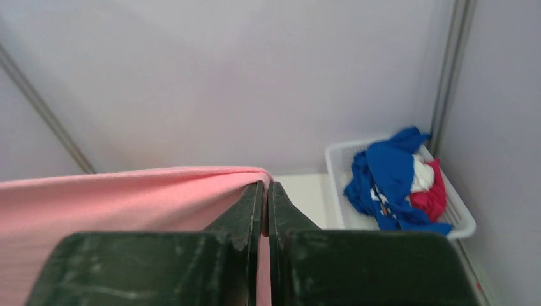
Input: checking depth order, the surface at (80, 174) or the surface at (104, 92) nearer the camera?
a: the surface at (104, 92) b: the surface at (80, 174)
Output: a
Input: How far into the scene is the surface at (309, 176), counting from the camera?
a: 923 centimeters b: 194 centimeters c: 424 centimeters d: 89 centimeters
Output: d
Input: Please compare the surface at (506, 259) and the surface at (399, 57) and say which is nearer to the camera.
a: the surface at (399, 57) b: the surface at (506, 259)
Output: b
Input: Looking at this photo, what's the depth of the surface at (485, 218)?
a: 57 centimeters b: 82 centimeters c: 118 centimeters
Output: a
Input: How much distance separates the camera from the surface at (528, 109)?
a: 87 centimeters b: 43 centimeters c: 174 centimeters
Output: b
